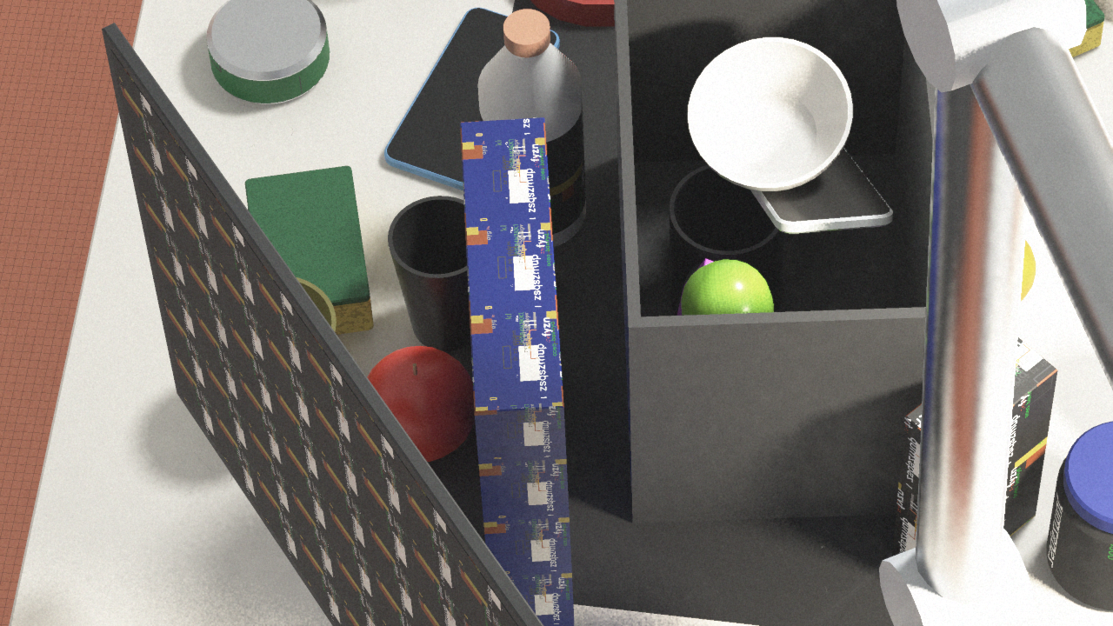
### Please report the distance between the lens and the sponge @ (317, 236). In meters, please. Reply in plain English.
In this image, the depth of the sponge @ (317, 236) is roughly 2.39 m.

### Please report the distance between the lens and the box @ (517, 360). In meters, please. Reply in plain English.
In this image, the depth of the box @ (517, 360) is roughly 2.04 m.

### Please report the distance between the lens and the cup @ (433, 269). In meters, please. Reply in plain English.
In this image, the depth of the cup @ (433, 269) is roughly 2.38 m.

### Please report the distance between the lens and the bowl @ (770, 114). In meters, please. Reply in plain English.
In this image, the depth of the bowl @ (770, 114) is roughly 2.31 m.

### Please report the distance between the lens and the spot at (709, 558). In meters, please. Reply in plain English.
In this image, the depth of the spot at (709, 558) is roughly 2.28 m.

